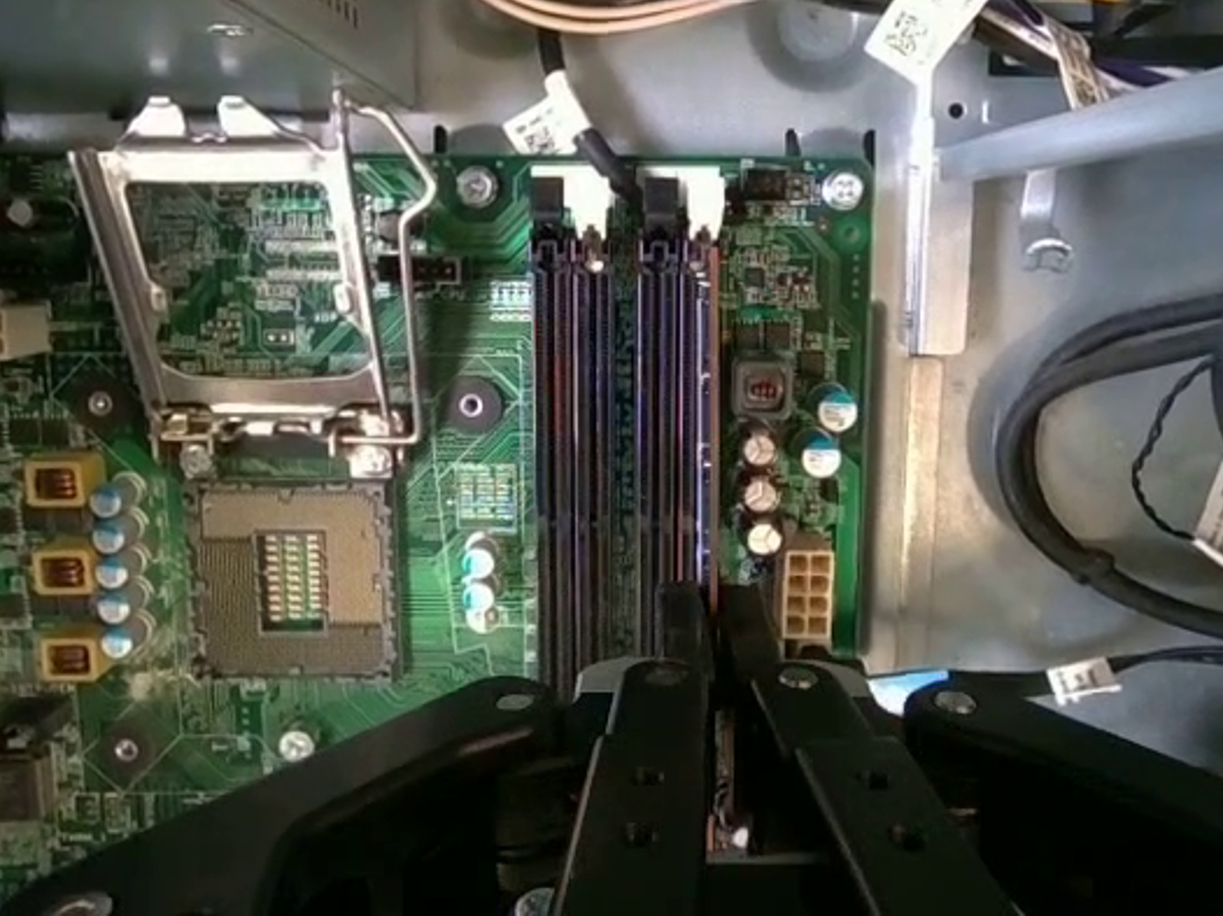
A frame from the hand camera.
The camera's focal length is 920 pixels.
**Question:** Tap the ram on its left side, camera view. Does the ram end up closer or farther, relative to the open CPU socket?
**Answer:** farther

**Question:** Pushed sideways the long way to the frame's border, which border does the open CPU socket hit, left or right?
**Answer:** right

